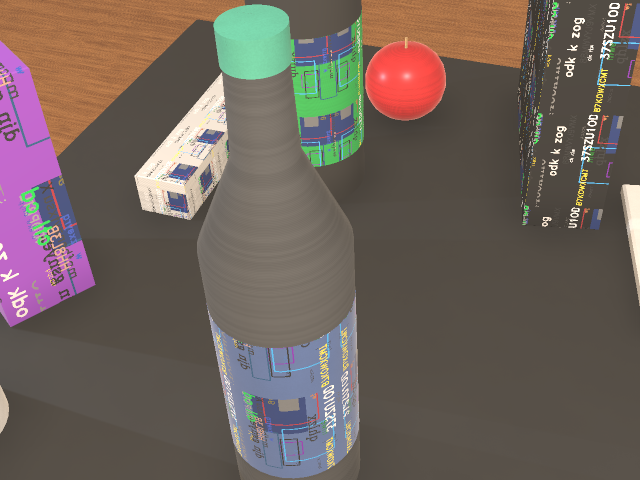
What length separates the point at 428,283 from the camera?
656mm

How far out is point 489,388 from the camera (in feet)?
1.902

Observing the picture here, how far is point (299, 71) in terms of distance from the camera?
2.124 ft

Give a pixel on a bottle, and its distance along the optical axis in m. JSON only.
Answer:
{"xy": [278, 272], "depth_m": 0.389}

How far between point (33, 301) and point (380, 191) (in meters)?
0.294

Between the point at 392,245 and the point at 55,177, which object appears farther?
the point at 392,245

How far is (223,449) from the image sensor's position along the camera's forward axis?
55.4cm

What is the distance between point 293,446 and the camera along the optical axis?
469 mm

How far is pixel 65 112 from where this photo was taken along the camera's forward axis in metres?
2.445

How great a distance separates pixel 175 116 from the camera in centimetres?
84.4

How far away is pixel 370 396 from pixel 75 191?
0.341m

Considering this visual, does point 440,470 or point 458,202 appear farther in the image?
point 458,202

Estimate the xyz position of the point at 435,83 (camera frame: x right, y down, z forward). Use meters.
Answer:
(0.104, -0.140, 0.781)

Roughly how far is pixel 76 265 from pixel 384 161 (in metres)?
0.283

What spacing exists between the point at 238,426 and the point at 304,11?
11.78 inches

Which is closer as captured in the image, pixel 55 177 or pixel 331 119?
pixel 55 177

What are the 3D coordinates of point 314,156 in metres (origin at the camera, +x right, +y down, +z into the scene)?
(-0.004, -0.067, 0.699)

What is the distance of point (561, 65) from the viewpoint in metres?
0.601
